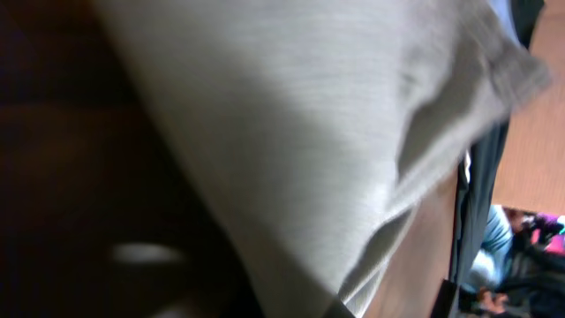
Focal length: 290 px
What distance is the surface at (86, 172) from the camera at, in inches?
It's roughly 2.4 inches from the lens.
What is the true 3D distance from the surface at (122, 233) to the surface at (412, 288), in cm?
My estimate is 28.1 centimetres.
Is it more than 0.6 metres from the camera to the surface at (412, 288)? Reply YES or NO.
NO
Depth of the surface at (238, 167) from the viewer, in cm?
Depth: 9.2 centimetres.
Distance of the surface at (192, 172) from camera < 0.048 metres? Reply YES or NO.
NO
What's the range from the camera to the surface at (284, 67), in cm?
Its depth is about 9.8 centimetres.
